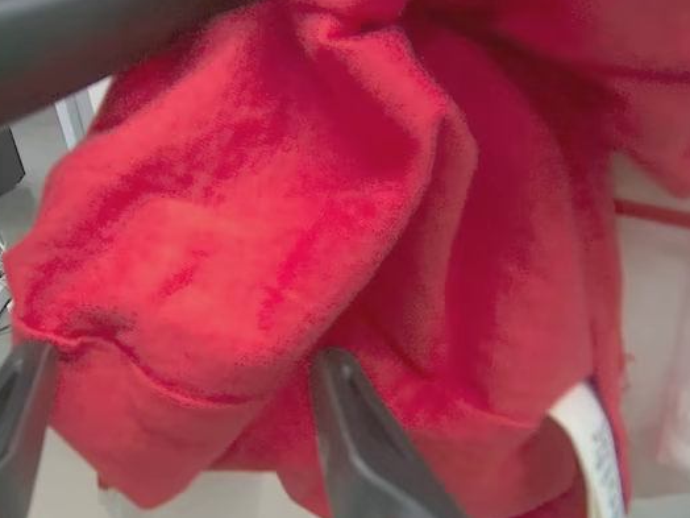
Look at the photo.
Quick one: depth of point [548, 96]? approximately 0.113m
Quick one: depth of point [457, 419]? approximately 0.109m
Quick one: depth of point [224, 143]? approximately 0.102m
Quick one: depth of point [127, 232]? approximately 0.100m
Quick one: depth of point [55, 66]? approximately 0.099m
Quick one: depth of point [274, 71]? approximately 0.103m
